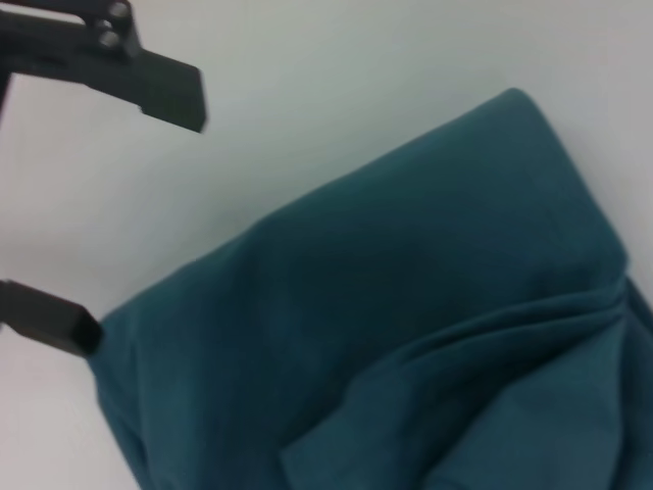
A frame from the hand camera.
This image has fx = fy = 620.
**Question:** Compare point column 254, row 74 with point column 445, row 219: which one is closer to the camera?
**Answer:** Checking point column 254, row 74 against point column 445, row 219, the one with less depth is point column 445, row 219.

**Question:** Of the two, point column 341, row 139 and point column 216, row 429, which one is farther back?
**Answer:** In this photo, of point column 341, row 139 and point column 216, row 429, the more distant one is point column 341, row 139.

**Question:** Find the distance between point column 159, row 223 and the camera. A rough figure will do.
**Answer:** Point column 159, row 223 is at a depth of 33 cm.

**Question:** Point column 147, row 26 — depth? A rough figure will do.
**Answer:** Point column 147, row 26 is at a depth of 37 cm.

